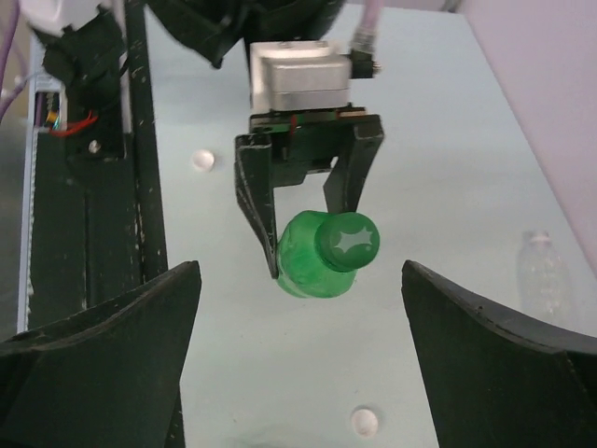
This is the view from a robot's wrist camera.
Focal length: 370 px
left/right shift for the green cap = right: 2.4 cm
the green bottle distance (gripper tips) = 4.5 cm
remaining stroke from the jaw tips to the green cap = 3.1 cm
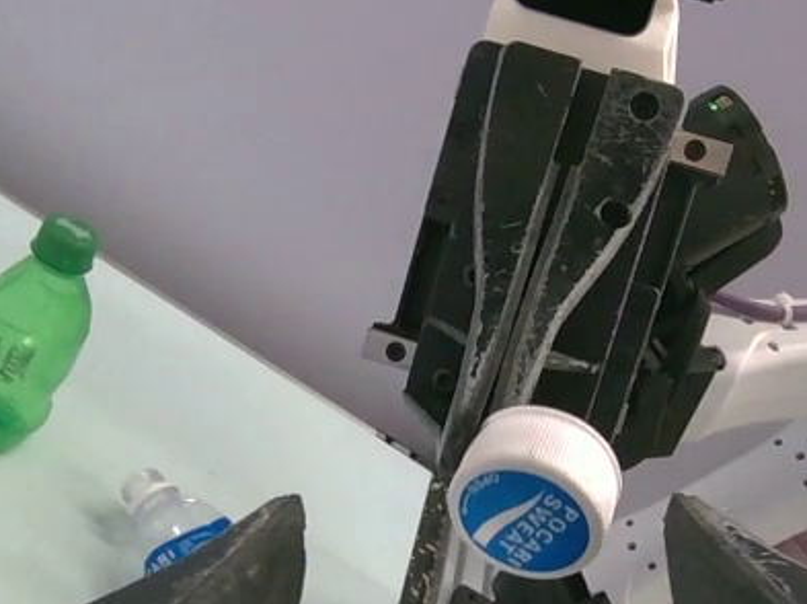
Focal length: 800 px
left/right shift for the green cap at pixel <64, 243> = left: 23.1 cm
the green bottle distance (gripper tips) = 40.0 cm
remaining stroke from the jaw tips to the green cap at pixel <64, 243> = 26.7 cm
